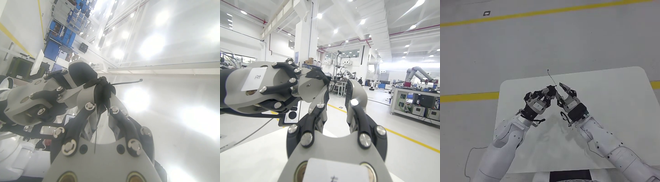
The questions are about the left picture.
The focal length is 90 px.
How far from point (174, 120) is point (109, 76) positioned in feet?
13.579

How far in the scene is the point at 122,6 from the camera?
4.991 metres

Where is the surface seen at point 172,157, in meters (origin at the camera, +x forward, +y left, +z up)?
(2.048, -1.348, -1.448)

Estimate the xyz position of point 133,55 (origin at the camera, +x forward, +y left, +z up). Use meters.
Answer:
(3.922, -1.030, 1.605)

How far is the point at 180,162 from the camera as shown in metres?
1.928

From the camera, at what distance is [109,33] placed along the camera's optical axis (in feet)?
18.913

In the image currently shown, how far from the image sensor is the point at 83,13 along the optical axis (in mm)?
4647

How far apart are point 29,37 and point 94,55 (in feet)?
11.996

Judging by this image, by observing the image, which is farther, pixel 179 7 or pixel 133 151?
pixel 179 7

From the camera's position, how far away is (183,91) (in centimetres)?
223.0

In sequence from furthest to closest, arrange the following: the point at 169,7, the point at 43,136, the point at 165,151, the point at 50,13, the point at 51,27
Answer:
the point at 51,27
the point at 50,13
the point at 169,7
the point at 165,151
the point at 43,136

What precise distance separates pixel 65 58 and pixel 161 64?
5572 mm

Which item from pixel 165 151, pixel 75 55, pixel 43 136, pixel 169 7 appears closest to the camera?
pixel 43 136

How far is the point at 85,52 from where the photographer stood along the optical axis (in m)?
5.524

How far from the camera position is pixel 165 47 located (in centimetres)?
283.7

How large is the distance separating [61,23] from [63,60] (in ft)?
6.606

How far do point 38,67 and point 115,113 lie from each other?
2791mm

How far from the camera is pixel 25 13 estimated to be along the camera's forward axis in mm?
1993

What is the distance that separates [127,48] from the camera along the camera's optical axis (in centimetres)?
433.4

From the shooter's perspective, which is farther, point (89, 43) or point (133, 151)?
point (89, 43)

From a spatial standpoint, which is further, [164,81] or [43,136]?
[164,81]

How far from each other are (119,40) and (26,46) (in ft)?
14.608

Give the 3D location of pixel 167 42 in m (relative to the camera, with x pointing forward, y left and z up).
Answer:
(2.818, -1.816, 1.559)
